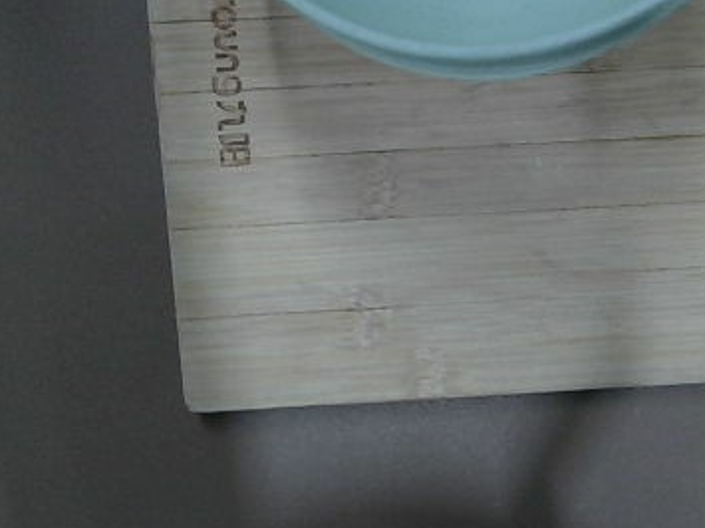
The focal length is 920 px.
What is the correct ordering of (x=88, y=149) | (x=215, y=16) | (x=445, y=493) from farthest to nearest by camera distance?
(x=445, y=493)
(x=88, y=149)
(x=215, y=16)

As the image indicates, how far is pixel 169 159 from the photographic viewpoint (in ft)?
0.992

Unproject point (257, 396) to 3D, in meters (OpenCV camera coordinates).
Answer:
(-0.032, 0.044, 0.320)

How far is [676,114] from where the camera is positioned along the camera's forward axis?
292 mm

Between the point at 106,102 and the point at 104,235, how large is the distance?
0.045 m

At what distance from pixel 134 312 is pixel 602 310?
16.0 cm

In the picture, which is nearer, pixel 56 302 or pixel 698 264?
pixel 698 264

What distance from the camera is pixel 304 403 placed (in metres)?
0.319

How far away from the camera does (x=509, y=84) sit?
292 millimetres

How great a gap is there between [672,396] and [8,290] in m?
0.233

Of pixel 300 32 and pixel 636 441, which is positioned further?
pixel 636 441

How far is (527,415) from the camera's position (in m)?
0.326

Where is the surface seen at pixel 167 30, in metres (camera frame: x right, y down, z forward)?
(-0.059, -0.074, 0.292)

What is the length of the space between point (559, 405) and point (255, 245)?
120 millimetres

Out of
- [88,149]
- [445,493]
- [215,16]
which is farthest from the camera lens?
[445,493]

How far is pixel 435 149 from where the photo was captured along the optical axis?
0.977 feet

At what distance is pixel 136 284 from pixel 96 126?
5.6 centimetres

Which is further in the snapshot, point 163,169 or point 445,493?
point 445,493

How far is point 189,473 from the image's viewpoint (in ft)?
1.107

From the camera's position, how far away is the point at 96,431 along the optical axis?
0.336 meters

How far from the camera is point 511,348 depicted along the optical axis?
1.023 feet

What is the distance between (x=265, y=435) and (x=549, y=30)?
0.190 meters

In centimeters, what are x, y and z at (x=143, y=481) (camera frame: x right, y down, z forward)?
(-7.3, 7.6, 33.9)
